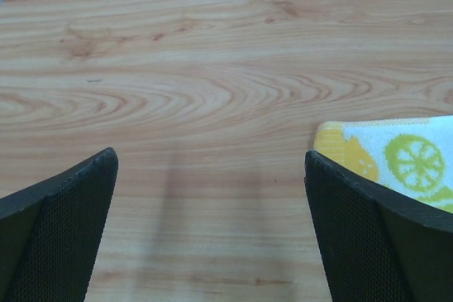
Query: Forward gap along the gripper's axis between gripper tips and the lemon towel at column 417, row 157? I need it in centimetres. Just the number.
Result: 3.3
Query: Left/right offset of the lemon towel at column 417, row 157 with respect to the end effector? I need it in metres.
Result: 0.132 to the right
